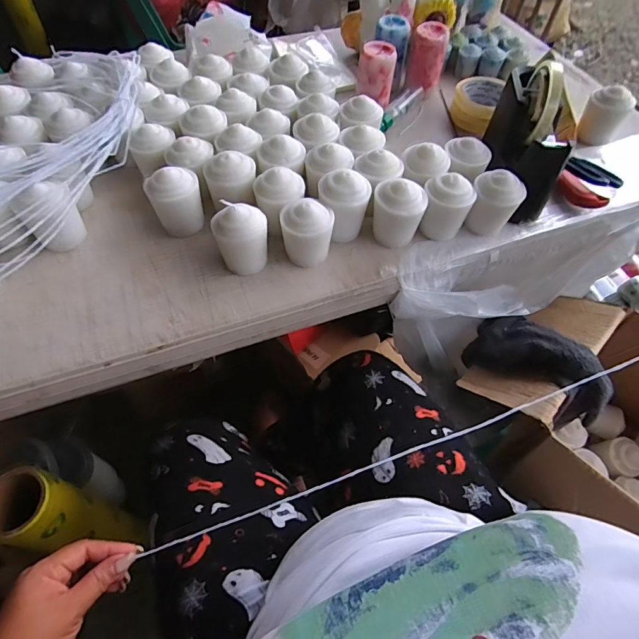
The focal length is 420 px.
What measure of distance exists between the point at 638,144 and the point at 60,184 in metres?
0.80

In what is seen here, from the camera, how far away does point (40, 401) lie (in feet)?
1.36

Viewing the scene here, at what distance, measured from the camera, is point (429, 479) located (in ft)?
1.51

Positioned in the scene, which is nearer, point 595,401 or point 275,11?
point 595,401

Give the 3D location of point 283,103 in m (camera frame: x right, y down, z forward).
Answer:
(-0.049, -0.293, 0.572)

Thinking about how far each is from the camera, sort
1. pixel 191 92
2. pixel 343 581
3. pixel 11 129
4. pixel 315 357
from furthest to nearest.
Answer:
pixel 315 357, pixel 191 92, pixel 11 129, pixel 343 581

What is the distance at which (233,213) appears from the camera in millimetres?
419

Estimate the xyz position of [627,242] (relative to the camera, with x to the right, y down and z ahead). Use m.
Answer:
(0.419, -0.104, 0.574)

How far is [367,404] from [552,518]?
12.50 inches

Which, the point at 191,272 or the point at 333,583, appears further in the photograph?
the point at 191,272

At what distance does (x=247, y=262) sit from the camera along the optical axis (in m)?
0.46

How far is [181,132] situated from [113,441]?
1.02m

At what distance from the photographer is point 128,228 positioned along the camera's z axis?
0.51m

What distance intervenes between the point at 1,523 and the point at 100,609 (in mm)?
472

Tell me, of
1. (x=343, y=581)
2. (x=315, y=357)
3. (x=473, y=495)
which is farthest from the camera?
(x=315, y=357)

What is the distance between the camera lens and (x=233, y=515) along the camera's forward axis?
18.62 inches

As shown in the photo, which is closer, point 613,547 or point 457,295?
point 613,547

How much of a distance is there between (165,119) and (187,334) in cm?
29.9

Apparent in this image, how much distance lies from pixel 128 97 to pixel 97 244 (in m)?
0.19

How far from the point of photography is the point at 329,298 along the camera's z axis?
468 mm

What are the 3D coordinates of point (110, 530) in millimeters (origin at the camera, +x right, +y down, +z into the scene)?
(-370, 373, 748)

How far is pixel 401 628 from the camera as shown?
20.6 cm

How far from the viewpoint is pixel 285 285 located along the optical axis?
18.33 inches
